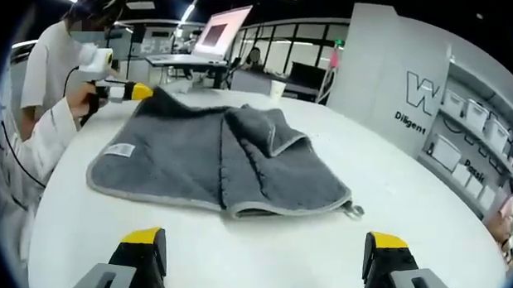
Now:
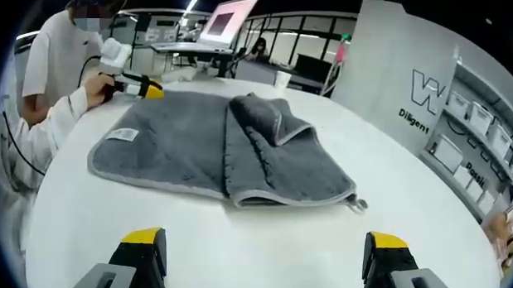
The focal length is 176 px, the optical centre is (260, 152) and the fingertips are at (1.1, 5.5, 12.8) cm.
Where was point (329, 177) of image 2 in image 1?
[324, 186]
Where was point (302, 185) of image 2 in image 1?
[297, 195]
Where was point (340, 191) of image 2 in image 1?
[336, 198]
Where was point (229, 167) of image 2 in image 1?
[225, 179]
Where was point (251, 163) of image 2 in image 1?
[247, 175]
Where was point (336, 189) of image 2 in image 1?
[331, 198]
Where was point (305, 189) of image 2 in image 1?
[300, 198]
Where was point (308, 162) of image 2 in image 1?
[303, 172]
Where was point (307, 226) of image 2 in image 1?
[304, 234]
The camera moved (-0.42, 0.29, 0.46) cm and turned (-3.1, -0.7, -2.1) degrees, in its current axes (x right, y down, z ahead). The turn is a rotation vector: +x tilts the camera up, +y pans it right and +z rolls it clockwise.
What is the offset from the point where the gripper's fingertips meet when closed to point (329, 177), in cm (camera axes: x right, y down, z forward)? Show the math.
Match in image 1: (324, 186)
Lens distortion: small
Without the rotation = (324, 186) rotated by (3.1, 0.7, 2.1) degrees = (325, 179)
Disparity in x = 325 - 329 = -4 px, too small to triangulate
Estimated depth ~ 22.3 cm
Right of the camera ~ 9.4 cm
Down from the camera ~ 3.4 cm
Offset = (right, down, depth) - fingertips = (9.4, 3.4, 22.3) - (1.1, 5.5, 12.8) = (8.3, -2.1, 9.5) cm
If I closed now, would that point be between the fingertips? no
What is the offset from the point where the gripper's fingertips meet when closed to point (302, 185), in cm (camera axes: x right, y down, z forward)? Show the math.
Match in image 1: (297, 195)
Lens distortion: small
Without the rotation = (297, 195) rotated by (3.1, 0.7, 2.1) degrees = (297, 186)
Disparity in x = 297 - 302 = -5 px, too small to triangulate
Estimated depth ~ 19.6 cm
Right of the camera ~ 4.8 cm
Down from the camera ~ 3.8 cm
Offset = (right, down, depth) - fingertips = (4.8, 3.8, 19.6) - (1.1, 5.5, 12.8) = (3.7, -1.7, 6.8) cm
If I closed now, would that point be between the fingertips? no
